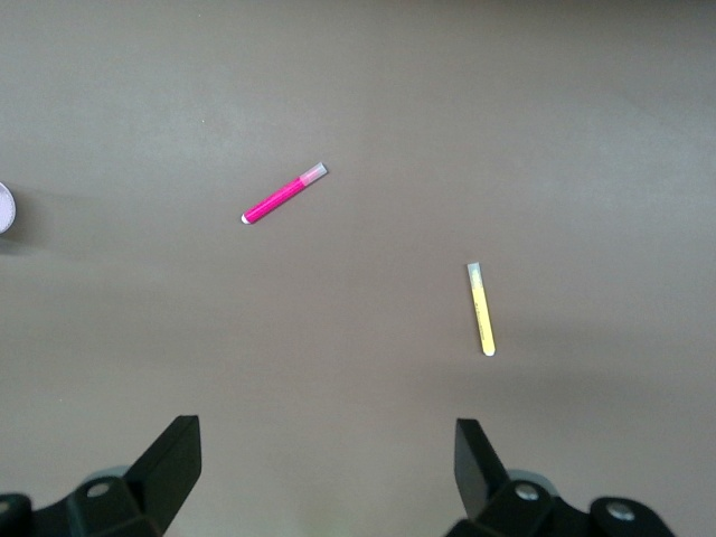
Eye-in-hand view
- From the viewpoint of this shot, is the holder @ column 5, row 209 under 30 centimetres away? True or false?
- False.
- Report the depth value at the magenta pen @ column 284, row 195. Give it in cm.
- In camera coordinates, the magenta pen @ column 284, row 195 has a depth of 59.1 centimetres.
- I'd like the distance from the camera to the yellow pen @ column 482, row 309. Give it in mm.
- The camera sees the yellow pen @ column 482, row 309 at a depth of 601 millimetres.
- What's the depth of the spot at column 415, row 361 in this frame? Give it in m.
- The camera sees the spot at column 415, row 361 at a depth of 0.620 metres.
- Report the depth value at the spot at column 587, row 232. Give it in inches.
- The spot at column 587, row 232 appears at a camera distance of 23.1 inches.
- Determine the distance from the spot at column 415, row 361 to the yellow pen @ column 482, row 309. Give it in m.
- The Euclidean distance from the spot at column 415, row 361 to the yellow pen @ column 482, row 309 measures 0.121 metres.
